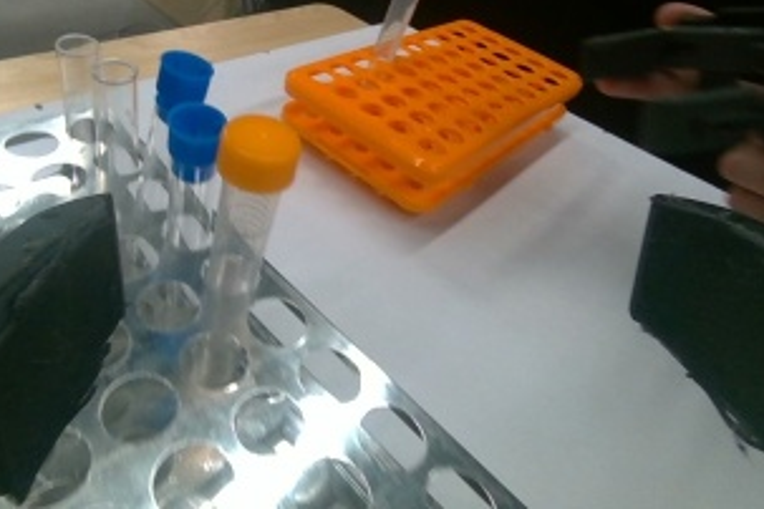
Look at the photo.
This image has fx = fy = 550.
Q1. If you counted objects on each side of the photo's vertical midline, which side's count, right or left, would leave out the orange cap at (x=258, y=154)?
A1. right

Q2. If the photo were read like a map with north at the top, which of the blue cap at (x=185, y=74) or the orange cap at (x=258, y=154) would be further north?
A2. the blue cap

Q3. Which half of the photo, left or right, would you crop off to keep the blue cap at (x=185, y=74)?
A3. right

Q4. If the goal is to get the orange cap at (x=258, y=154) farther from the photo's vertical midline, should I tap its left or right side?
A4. right

